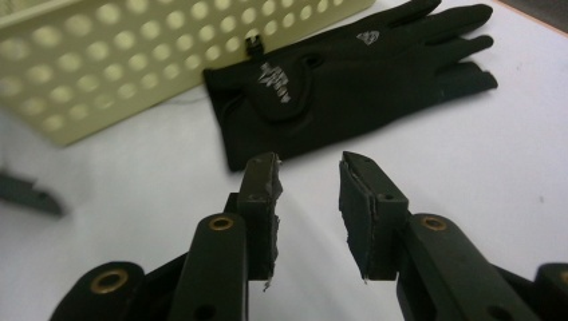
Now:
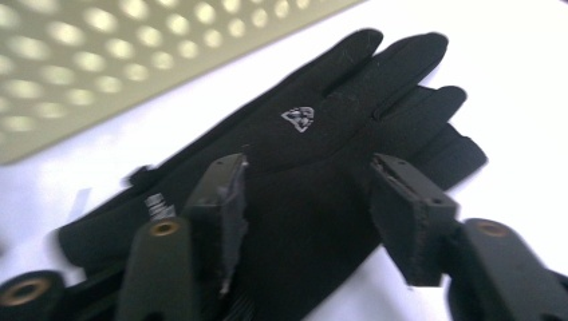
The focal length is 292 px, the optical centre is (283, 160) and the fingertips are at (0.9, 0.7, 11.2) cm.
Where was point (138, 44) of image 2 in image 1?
[198, 39]
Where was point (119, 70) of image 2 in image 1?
[182, 61]
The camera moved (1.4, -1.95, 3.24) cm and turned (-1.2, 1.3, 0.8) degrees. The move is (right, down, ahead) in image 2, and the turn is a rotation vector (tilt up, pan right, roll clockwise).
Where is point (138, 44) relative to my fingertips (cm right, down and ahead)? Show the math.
Match in image 1: (198, 39)
Lens distortion: small
Without the rotation = (198, 39) rotated by (1.2, -1.3, -0.8) degrees = (188, 32)
Parallax in x = 188 - 138 = 50 px
Pixels from centre = 188 - 283 = -95 px
Depth = (focal length * move right - pixels from centre * move ahead) / parallax = (292 * 1.4 - (-95) * 3.24) / 50 = (408.8 - (-307.8)) / 50 = 716.6 / 50 = 14.3 cm
Right of the camera = (x - centre x) * depth / focal length = (138 - 283) * 14.3 / 292 = -7.1 cm
Down from the camera = (y - centre y) * depth / focal length = (44 - 160) * 14.3 / 292 = -5.7 cm
From the fingertips = (right, down, depth) - fingertips = (-7.1, -5.7, 14.3) - (0.9, 0.7, 11.2) = (-8.0, -6.4, 3.1) cm
Between the fingers? no
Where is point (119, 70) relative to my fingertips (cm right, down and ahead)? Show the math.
Match in image 1: (182, 61)
Lens distortion: small
Without the rotation = (182, 61) rotated by (1.2, -1.3, -0.8) degrees = (172, 55)
Parallax in x = 172 - 119 = 53 px
Pixels from centre = 172 - 283 = -111 px
Depth = (focal length * move right - pixels from centre * move ahead) / parallax = (292 * 1.4 - (-111) * 3.24) / 53 = (408.8 - (-359.64)) / 53 = 768.44 / 53 = 14.5 cm
Right of the camera = (x - centre x) * depth / focal length = (119 - 283) * 14.5 / 292 = -8.1 cm
Down from the camera = (y - centre y) * depth / focal length = (70 - 160) * 14.5 / 292 = -4.5 cm
From the fingertips = (right, down, depth) - fingertips = (-8.1, -4.5, 14.5) - (0.9, 0.7, 11.2) = (-9.0, -5.2, 3.3) cm
Between the fingers? no
